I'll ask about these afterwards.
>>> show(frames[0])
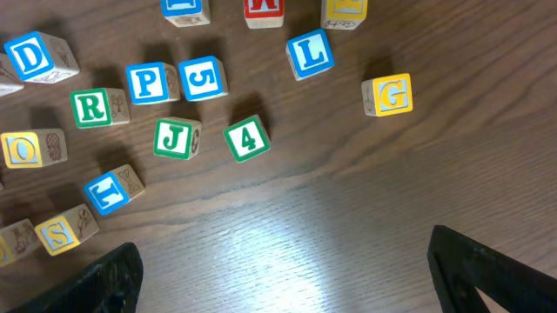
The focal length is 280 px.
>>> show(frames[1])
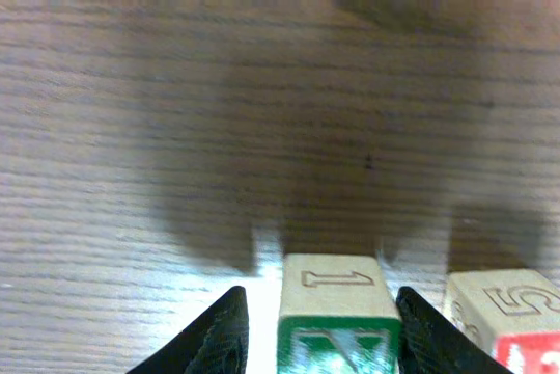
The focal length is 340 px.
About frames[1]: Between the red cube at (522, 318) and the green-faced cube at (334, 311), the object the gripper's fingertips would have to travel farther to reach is the red cube.
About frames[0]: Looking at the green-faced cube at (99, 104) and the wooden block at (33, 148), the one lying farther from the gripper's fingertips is the wooden block.
